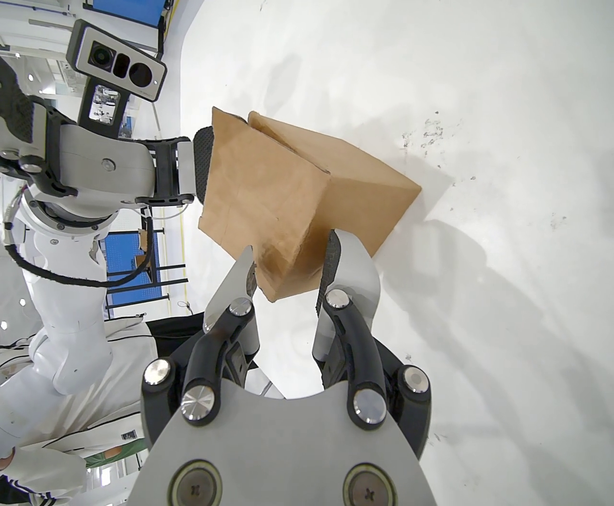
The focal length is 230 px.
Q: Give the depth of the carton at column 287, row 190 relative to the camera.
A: 0.12 m
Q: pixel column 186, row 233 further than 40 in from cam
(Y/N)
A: N
